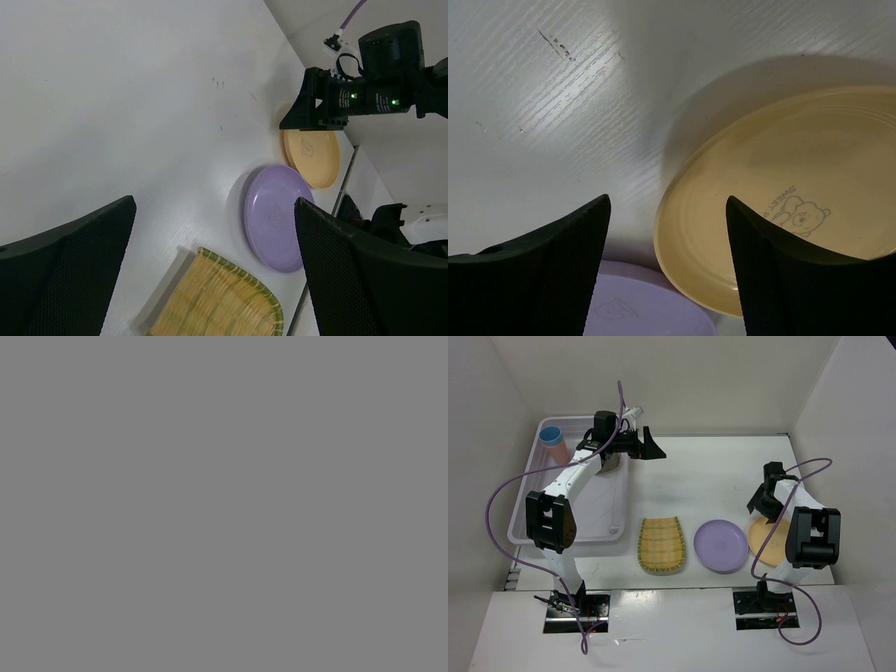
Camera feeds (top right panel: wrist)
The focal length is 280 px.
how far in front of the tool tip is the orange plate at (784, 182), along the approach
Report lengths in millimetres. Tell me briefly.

Around 26mm forward.

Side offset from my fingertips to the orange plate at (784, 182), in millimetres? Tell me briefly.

Roughly 75mm to the right.

